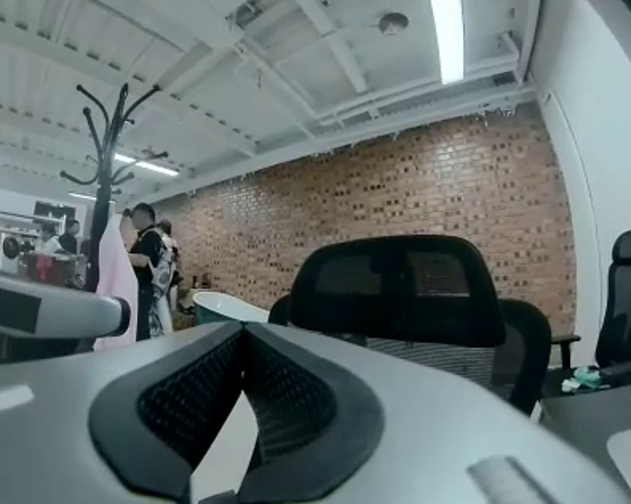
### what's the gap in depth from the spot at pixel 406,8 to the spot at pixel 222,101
3.0 feet

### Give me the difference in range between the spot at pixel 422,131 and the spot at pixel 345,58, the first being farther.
2.3 feet

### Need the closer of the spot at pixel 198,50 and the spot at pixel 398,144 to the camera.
the spot at pixel 198,50

